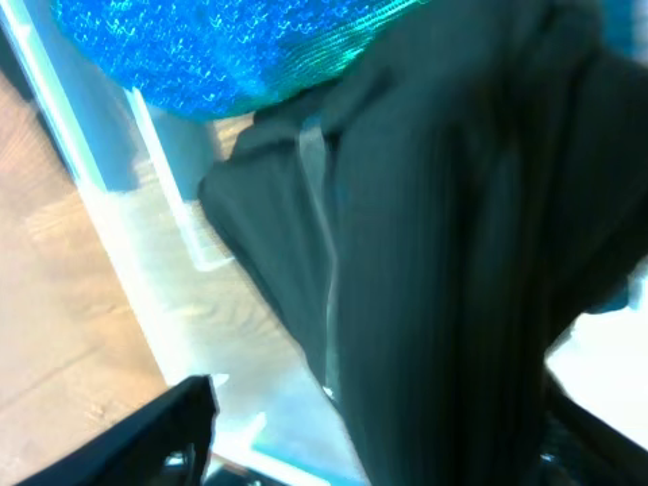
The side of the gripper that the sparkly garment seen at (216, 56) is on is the left.
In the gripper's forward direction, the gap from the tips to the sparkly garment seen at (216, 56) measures ten centimetres.
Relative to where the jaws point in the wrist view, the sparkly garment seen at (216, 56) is seven centimetres up.
